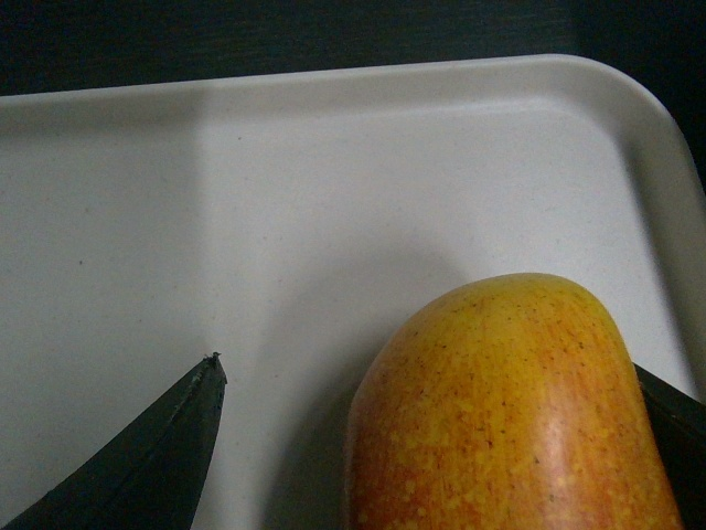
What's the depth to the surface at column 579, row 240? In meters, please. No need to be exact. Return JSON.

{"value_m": 0.13}

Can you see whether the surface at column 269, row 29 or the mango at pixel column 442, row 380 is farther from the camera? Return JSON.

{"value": "surface at column 269, row 29"}

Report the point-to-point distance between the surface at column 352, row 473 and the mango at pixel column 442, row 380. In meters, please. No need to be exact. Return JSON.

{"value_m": 0.02}

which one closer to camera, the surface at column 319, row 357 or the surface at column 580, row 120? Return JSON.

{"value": "surface at column 319, row 357"}

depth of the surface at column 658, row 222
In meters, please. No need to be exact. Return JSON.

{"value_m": 0.13}

